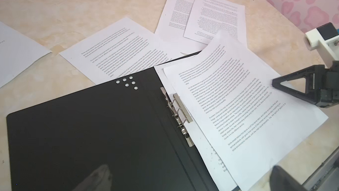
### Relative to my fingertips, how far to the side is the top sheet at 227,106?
right 94 mm

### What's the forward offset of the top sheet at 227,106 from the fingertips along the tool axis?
263 mm

